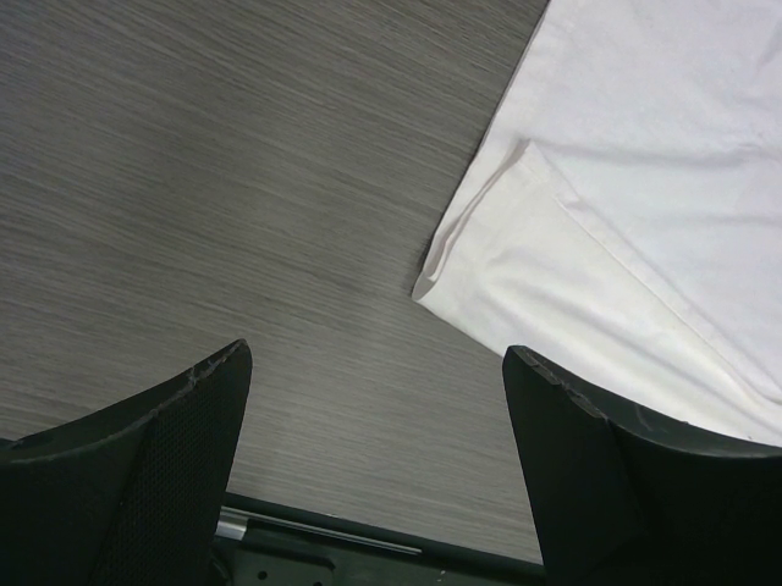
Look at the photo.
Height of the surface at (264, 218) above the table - 0.000 meters
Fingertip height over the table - 0.183 meters
